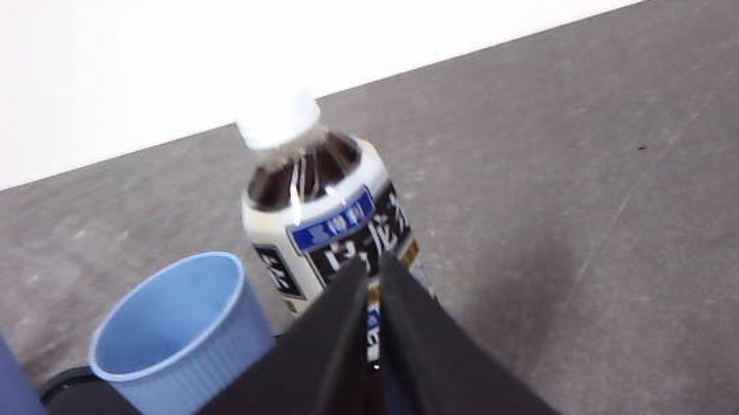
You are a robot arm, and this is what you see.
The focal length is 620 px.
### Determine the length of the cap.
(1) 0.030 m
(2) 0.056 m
1

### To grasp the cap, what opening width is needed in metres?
0.020 m

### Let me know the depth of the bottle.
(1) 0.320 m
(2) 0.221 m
2

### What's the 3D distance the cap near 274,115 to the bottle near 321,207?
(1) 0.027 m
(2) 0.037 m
2

